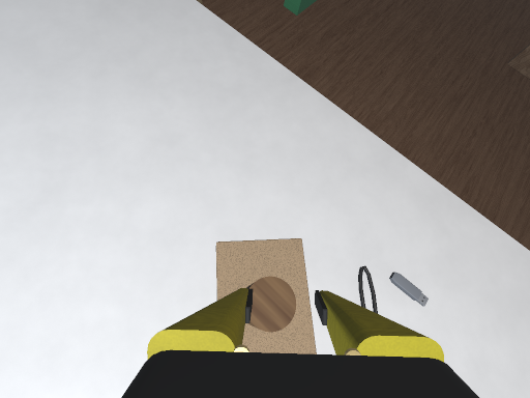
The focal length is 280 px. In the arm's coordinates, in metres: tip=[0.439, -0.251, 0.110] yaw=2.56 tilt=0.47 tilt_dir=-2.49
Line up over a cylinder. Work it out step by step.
Cylinder: at (271, 304)
Where the gripper would land: (260, 300)
Error right in the picture ≈ 0.010 m
Error up in the picture ≈ -0.003 m
Picture right, in the arm's axes = (cos(yaw), sin(yaw)) = (cos(2.56), sin(2.56)) = (-0.836, 0.549)
Picture up, in the arm's axes = (-sin(yaw), cos(yaw)) = (-0.549, -0.836)
Move = error right × picture right + error up × picture up = 0.010 × (-0.836, 0.549) + (-0.003) × (-0.549, -0.836) = (-0.007, 0.008) m
Target = tip + move = (0.439, -0.251) + (-0.007, 0.008) = (0.432, -0.243) m
Distance to move = √((-0.007)² + 0.008²) = 0.011 m
Already lined up (within 0.02 m)? 0.011 < 0.02, so yes
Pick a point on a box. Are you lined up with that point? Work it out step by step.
Box: at (257, 264)
Where the gripper would land: (260, 300)
Error right in the picture ≈ 0.006 m
Error up in the picture ≈ 0.039 m
Picture right, in the arm's axes = (cos(yaw), sin(yaw)) = (cos(2.56), sin(2.56)) = (-0.836, 0.549)
Picture up, in the arm's axes = (-sin(yaw), cos(yaw)) = (-0.549, -0.836)
Move = error right × picture right + error up × picture up = 0.006 × (-0.836, 0.549) + 0.039 × (-0.549, -0.836) = (-0.026, -0.029) m
Target = tip + move = (0.439, -0.251) + (-0.026, -0.029) = (0.413, -0.280) m
Distance to move = √((-0.026)² + (-0.029)²) = 0.039 m
Lined up (within 0.02 m)? 0.039 ≥ 0.02, so no
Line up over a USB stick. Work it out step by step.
USB stick: at (408, 288)
Where the gripper would land: (260, 300)
Error right in the picture ≈ 0.205 m
Error up in the picture ≈ 0.023 m
Picture right, in the arm's axes = (cos(yaw), sin(yaw)) = (cos(2.56), sin(2.56)) = (-0.836, 0.549)
Picture up, in the arm's axes = (-sin(yaw), cos(yaw)) = (-0.549, -0.836)
Move = error right × picture right + error up × picture up = 0.205 × (-0.836, 0.549) + 0.023 × (-0.549, -0.836) = (-0.184, 0.093) m
Target = tip + move = (0.439, -0.251) + (-0.184, 0.093) = (0.255, -0.158) m
Distance to move = √((-0.184)² + 0.093²) = 0.206 m
Already lined up (within 0.02 m)? 0.206 ≥ 0.02, so no
